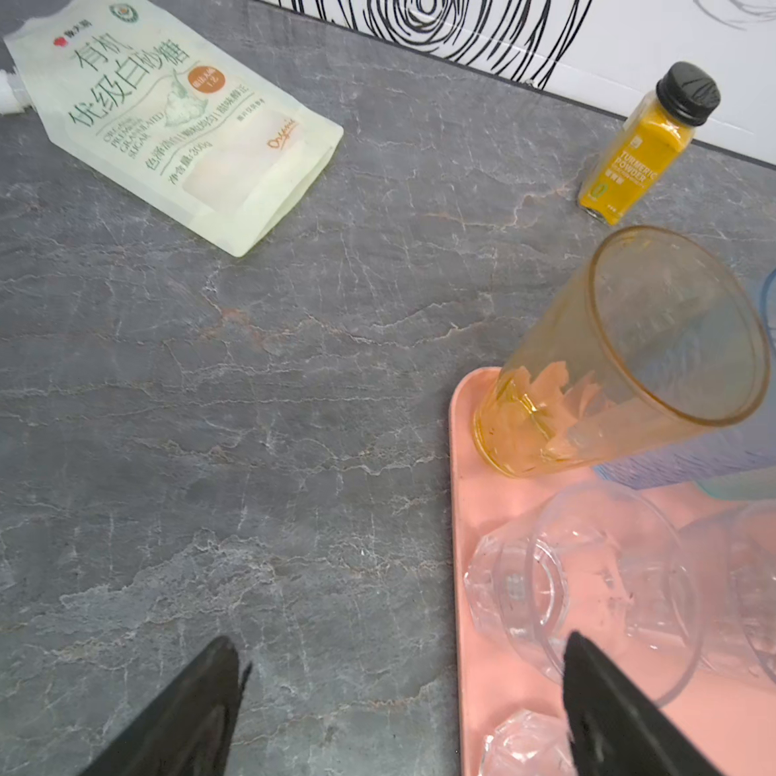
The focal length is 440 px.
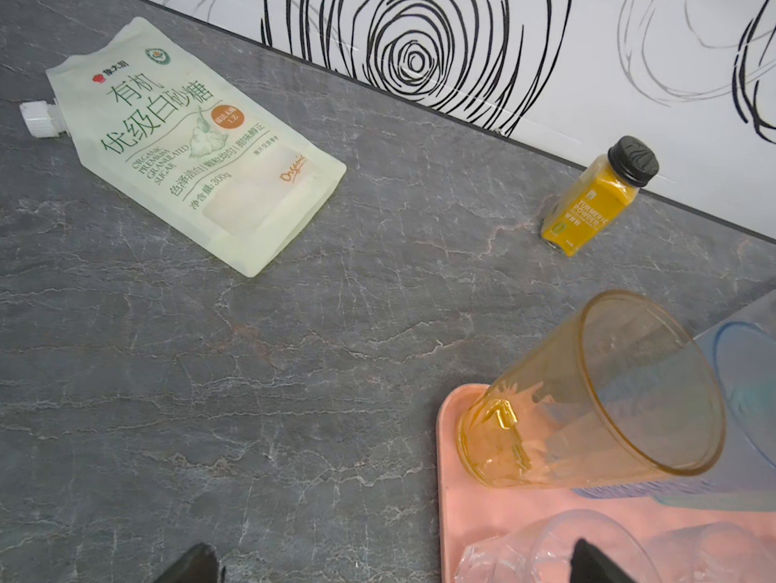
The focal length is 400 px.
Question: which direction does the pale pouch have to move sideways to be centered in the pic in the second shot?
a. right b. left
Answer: a.

